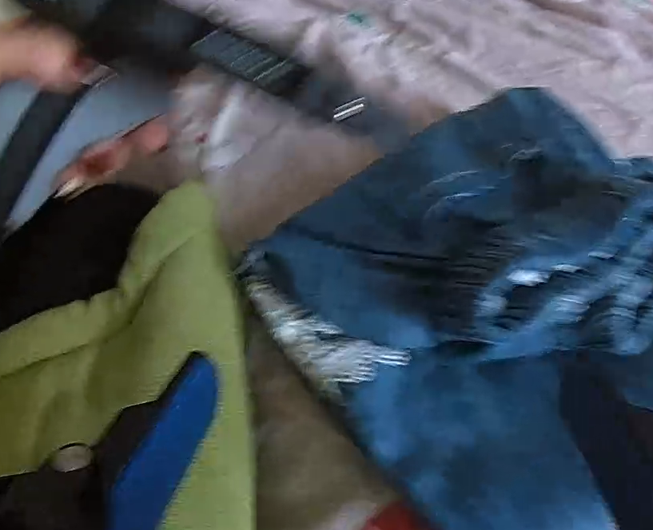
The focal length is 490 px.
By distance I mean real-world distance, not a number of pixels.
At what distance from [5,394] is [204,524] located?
11.1 centimetres

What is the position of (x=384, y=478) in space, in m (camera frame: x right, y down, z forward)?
(0.020, 0.081, 0.174)

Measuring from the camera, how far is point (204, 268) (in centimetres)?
21.2

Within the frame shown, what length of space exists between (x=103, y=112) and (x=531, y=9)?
20.25 inches

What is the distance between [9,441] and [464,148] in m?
0.25

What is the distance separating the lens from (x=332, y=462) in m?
0.19

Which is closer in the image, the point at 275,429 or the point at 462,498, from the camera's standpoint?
the point at 462,498

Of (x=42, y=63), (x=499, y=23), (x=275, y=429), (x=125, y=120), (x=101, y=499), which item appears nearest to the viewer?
(x=101, y=499)

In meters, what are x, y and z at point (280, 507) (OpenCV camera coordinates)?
(-0.021, 0.101, 0.188)

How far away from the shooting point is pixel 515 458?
0.518 ft

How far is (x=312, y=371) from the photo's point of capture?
0.604 ft

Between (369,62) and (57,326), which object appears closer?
(57,326)

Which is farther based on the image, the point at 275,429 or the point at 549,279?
the point at 275,429

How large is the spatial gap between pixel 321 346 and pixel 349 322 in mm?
16

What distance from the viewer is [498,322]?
0.511 feet

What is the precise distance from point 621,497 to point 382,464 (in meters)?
0.10

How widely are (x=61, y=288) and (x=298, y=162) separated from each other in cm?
16.2

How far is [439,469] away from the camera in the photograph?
15.9 centimetres

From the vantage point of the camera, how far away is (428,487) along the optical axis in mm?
152

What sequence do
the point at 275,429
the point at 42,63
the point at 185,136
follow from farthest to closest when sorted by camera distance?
the point at 185,136 → the point at 275,429 → the point at 42,63

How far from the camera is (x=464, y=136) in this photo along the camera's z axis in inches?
9.05

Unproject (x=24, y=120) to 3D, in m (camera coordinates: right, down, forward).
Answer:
(-0.119, -0.053, 0.160)

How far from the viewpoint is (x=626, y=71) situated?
0.37 meters
